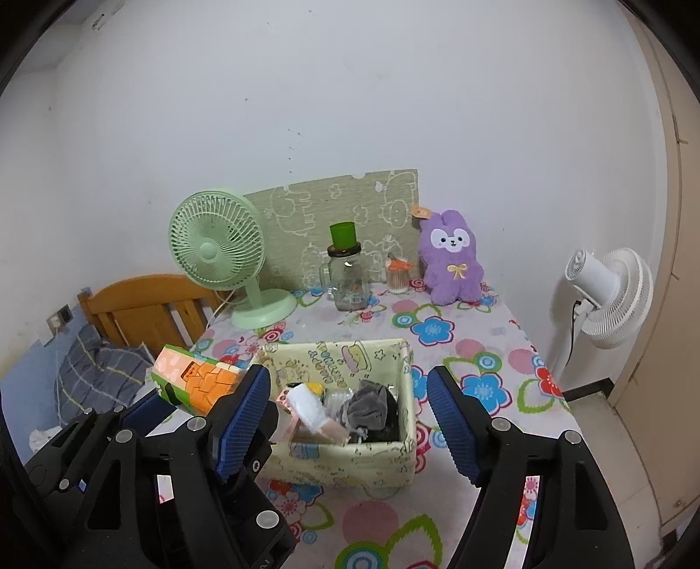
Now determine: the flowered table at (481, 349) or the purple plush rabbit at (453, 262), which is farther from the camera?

the purple plush rabbit

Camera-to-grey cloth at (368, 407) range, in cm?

25.2 centimetres

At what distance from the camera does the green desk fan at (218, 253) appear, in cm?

46.3 centimetres

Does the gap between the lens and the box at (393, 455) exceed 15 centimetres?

yes

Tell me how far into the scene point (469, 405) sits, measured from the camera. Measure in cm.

8.3 centimetres

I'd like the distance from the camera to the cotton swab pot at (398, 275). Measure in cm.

60.9 centimetres

